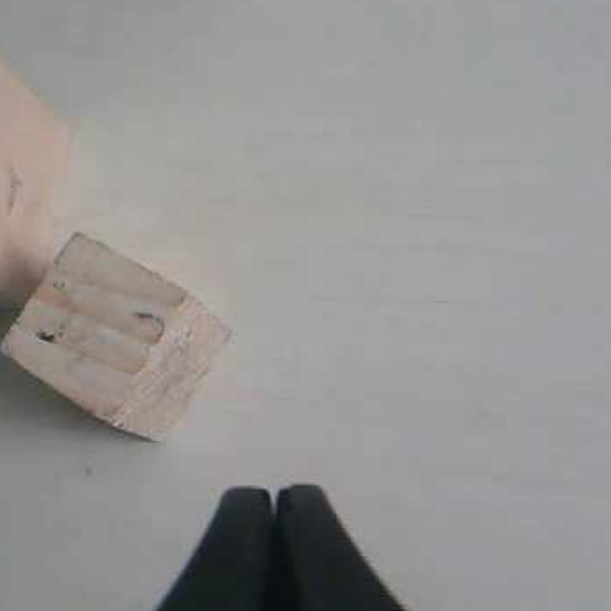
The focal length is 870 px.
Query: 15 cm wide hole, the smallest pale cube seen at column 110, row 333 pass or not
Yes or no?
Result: Yes
